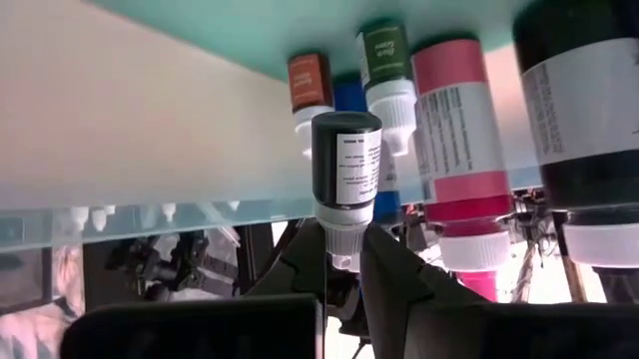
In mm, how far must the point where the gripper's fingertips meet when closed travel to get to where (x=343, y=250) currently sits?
15

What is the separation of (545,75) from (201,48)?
127 mm

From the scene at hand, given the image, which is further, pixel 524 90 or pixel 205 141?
pixel 205 141

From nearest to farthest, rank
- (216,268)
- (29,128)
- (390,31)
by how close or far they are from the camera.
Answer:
(390,31) < (29,128) < (216,268)

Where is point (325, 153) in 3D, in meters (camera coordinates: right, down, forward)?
(0.001, -0.007, 0.081)

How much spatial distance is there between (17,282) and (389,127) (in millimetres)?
1855

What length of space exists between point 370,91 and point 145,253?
83.0 cm

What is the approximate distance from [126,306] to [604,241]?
13.5 cm

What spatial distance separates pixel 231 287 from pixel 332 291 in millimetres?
622

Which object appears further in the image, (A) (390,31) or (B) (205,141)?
(B) (205,141)

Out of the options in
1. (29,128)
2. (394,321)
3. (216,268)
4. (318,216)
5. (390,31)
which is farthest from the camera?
(216,268)

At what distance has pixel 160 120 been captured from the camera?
0.631ft

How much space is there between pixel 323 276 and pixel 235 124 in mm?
169

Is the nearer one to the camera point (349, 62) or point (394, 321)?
point (394, 321)

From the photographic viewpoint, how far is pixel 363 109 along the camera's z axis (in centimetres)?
15.2

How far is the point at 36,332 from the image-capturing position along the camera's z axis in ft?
5.315

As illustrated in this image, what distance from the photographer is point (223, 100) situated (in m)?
0.175

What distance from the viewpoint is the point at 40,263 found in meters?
1.387

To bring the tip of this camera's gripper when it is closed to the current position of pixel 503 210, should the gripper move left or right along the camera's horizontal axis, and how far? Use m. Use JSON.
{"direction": "right", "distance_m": 0.060}

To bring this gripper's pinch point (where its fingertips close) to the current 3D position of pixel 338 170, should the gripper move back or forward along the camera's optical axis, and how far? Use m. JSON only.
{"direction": "back", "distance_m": 0.028}

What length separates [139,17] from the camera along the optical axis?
9.9 centimetres

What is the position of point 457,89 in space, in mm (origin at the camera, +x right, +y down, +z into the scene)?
(54, -37, 128)

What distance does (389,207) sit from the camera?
150 mm

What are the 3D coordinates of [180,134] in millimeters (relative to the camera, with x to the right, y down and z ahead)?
(-99, -34, 224)

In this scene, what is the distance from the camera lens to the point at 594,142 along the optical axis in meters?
0.105

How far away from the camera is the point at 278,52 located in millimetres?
130

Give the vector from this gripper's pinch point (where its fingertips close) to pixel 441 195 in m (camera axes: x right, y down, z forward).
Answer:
(0.038, -0.014, 0.020)
